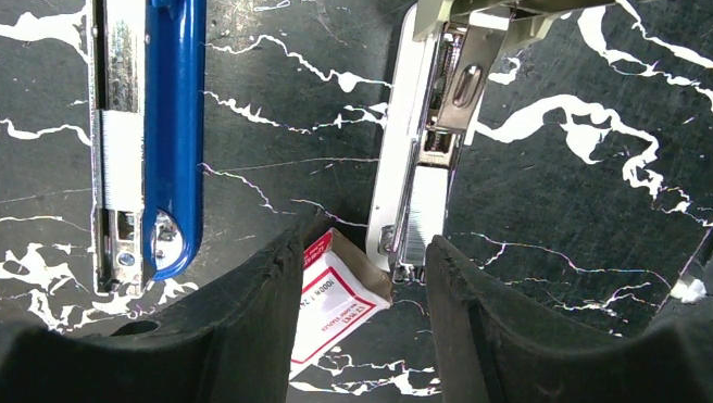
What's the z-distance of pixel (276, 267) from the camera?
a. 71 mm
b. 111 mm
b. 111 mm
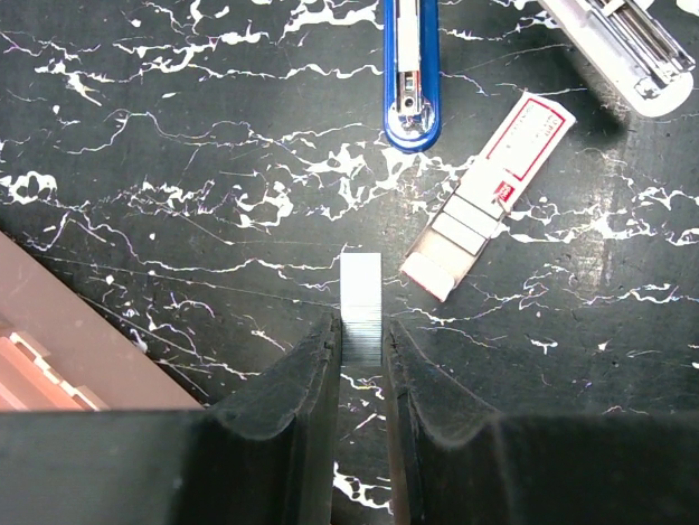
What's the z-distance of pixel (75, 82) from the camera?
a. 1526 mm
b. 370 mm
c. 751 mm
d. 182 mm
b. 370 mm
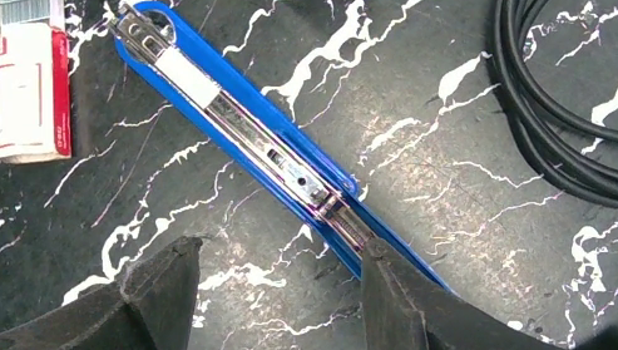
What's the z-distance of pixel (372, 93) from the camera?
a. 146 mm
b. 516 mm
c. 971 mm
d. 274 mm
d. 274 mm
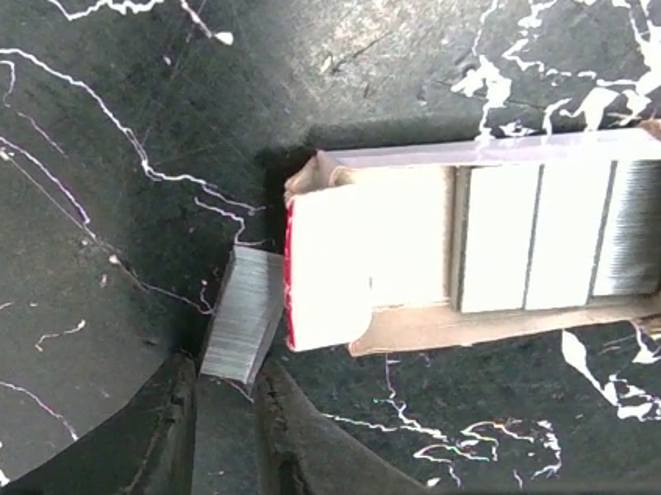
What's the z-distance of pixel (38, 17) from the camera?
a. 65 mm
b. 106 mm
b. 106 mm
